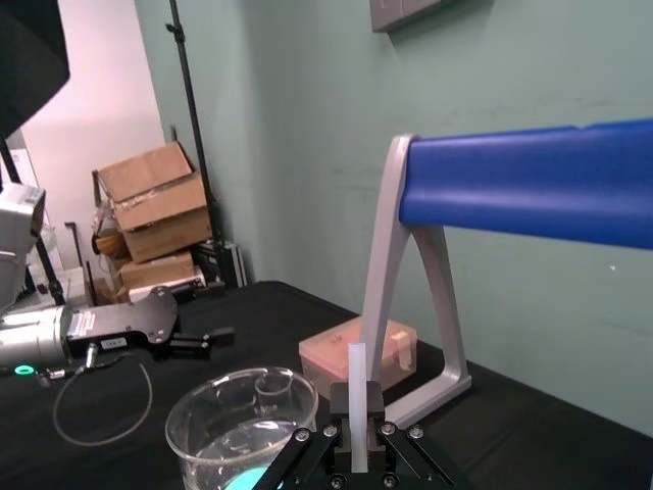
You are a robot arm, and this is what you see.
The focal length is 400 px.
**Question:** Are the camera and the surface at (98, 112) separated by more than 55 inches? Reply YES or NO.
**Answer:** YES

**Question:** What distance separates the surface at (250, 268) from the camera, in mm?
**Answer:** 1792 millimeters

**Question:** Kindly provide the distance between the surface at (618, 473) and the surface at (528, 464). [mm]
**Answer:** 65 millimeters

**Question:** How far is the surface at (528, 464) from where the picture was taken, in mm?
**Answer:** 331 millimeters

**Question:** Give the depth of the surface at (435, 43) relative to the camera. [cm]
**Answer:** 73.0 centimeters

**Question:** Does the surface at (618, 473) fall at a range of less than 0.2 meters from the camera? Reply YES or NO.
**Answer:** NO

